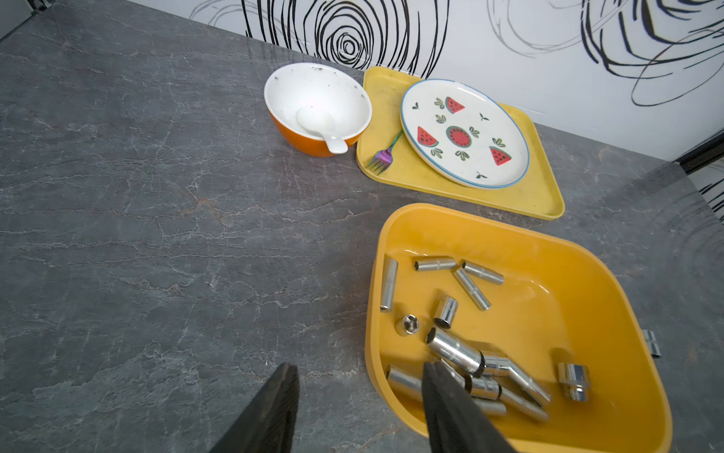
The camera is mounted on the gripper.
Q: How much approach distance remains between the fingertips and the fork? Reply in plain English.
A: 10.2 inches ahead.
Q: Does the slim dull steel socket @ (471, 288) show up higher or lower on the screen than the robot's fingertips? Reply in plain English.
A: In the picture, the slim dull steel socket @ (471, 288) appears higher than the robot's fingertips.
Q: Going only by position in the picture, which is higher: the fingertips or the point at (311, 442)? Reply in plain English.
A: In the picture, the fingertips appear higher than the point at (311, 442).
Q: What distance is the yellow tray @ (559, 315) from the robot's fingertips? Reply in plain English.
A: roughly 11.6 inches
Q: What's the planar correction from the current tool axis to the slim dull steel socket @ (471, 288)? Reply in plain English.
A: In the gripper frame, pointing the fingers straight at the slim dull steel socket @ (471, 288) calls for a shift of 4.6 inches to the right and 3.3 inches down.
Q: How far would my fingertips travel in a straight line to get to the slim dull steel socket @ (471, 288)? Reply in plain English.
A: About 8.2 inches.
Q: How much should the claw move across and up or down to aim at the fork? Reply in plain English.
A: Slide 1.1 inches to the right and 0.5 inches up.
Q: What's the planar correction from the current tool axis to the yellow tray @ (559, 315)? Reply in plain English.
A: The in-plane displacement from the gripper axis to the yellow tray @ (559, 315) amounts to 8.8 inches to the right and 4.7 inches down.
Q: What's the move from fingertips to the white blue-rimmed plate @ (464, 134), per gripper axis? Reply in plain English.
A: Approximately 6.3 inches to the right, 1.4 inches up and 13.5 inches forward.
